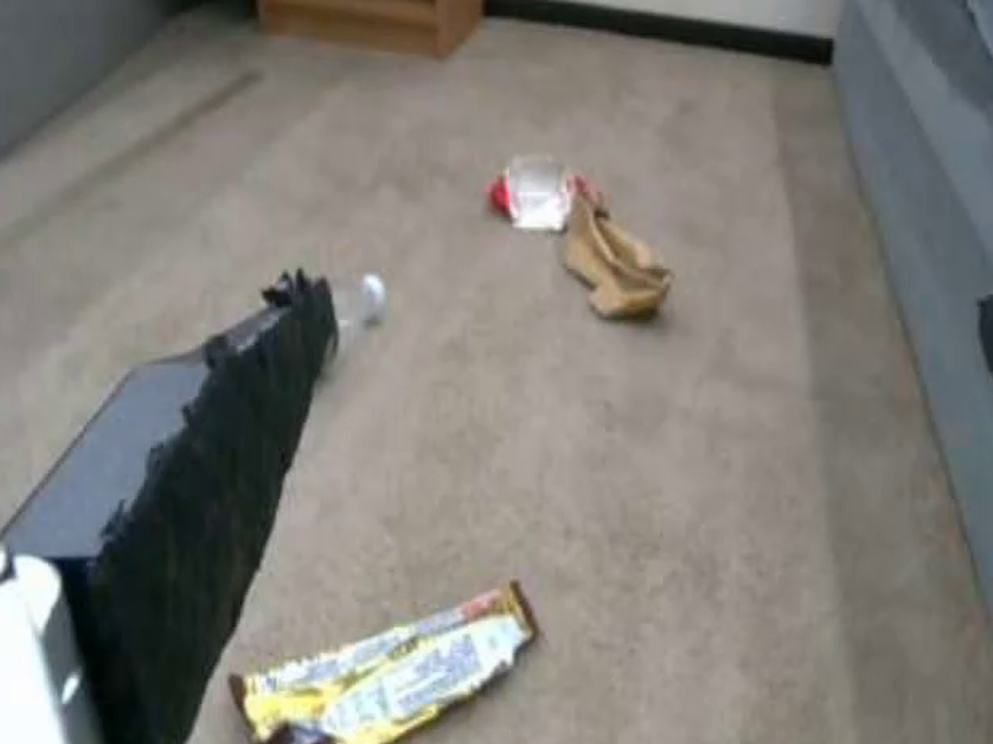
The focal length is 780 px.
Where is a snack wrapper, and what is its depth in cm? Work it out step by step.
Pixel: (338, 704)
Edge pixels: (252, 733), (533, 639)
Apparent size = √((533 - 252)² + (733 - 639)²) = 296 px
Real size ≈ 18.8 cm
Distance = focal length · real size / apparent size = 780 · 18.8 / 296 = 49.5 cm
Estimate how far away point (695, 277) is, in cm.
100.0
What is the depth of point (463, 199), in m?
1.106
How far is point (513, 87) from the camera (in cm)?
148.8
